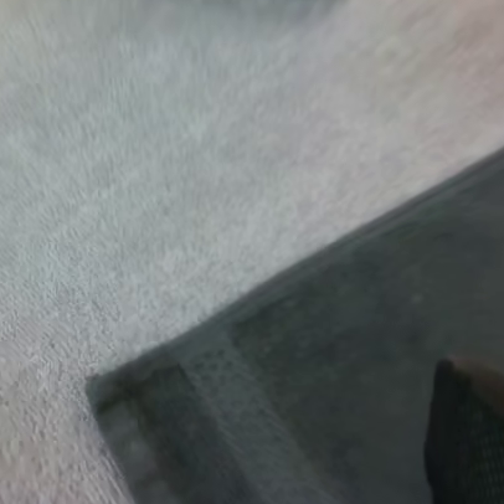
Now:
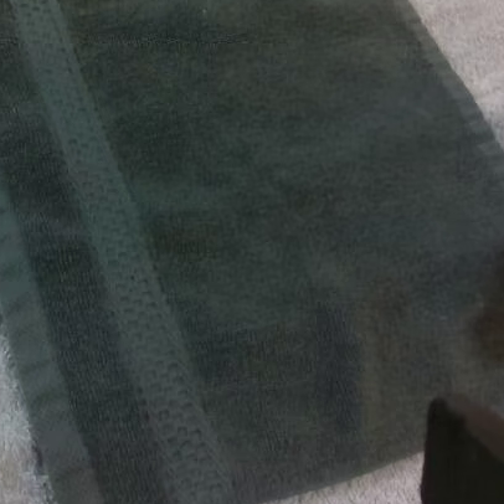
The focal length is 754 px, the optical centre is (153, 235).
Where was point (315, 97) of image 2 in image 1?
out of view
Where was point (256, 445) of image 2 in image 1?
out of view
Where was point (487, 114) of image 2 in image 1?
out of view
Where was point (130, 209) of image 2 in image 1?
out of view
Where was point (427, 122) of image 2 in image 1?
out of view
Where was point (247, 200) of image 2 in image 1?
out of view
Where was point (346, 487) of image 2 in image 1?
out of view
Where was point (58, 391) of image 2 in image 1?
out of view
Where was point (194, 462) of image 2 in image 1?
out of view
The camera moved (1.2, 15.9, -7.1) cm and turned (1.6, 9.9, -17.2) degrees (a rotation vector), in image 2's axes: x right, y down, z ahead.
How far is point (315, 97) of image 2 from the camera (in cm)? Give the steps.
Same point in image 1: out of view, so can't triangulate
Depth ≈ 36.3 cm
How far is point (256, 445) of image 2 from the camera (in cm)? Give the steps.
Same point in image 1: out of view, so can't triangulate
Depth ≈ 29.4 cm
